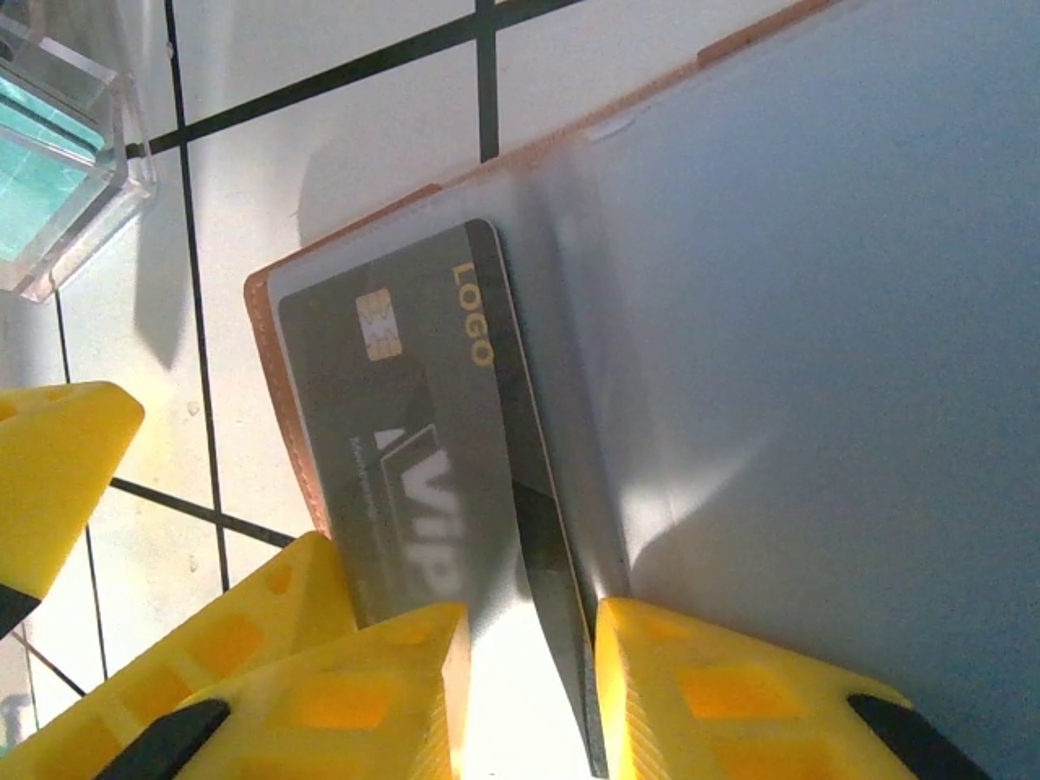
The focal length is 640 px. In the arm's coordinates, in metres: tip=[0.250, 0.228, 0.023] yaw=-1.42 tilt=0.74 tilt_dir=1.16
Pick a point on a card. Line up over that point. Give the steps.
Card: pixel (407, 439)
Spot straight below the gripper: (556, 619)
Error right in the image ≈ -0.026 m
Error up in the image ≈ 0.026 m
Image right, in the arm's axes = (cos(yaw), sin(yaw)) = (cos(-1.42), sin(-1.42)) = (0.150, -0.989)
Image up, in the arm's axes = (-sin(yaw), cos(yaw)) = (0.989, 0.150)
Move = error right × image right + error up × image up = -0.026 × (0.150, -0.989) + 0.026 × (0.989, 0.150) = (0.022, 0.030) m
New position = tip + move = (0.250, 0.228) + (0.022, 0.030) = (0.272, 0.258) m
Length of the move = √(0.022² + 0.030²) = 0.037 m
Lined up already (within 0.02 m)? 0.037 ≥ 0.02, so no
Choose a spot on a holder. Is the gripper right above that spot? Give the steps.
Holder: pixel (813, 325)
Spot straight below the gripper: (556, 619)
Error right in the image ≈ 0.035 m
Error up in the image ≈ 0.043 m
Image right, in the arm's axes = (cos(yaw), sin(yaw)) = (cos(-1.42), sin(-1.42)) = (0.150, -0.989)
Image up, in the arm's axes = (-sin(yaw), cos(yaw)) = (0.989, 0.150)
Move = error right × image right + error up × image up = 0.035 × (0.150, -0.989) + 0.043 × (0.989, 0.150) = (0.048, -0.028) m
New position = tip + move = (0.250, 0.228) + (0.048, -0.028) = (0.298, 0.200) m
Length of the move = √(0.048² + (-0.028)²) = 0.056 m
Lined up (within 0.02 m)? 0.056 ≥ 0.02, so no
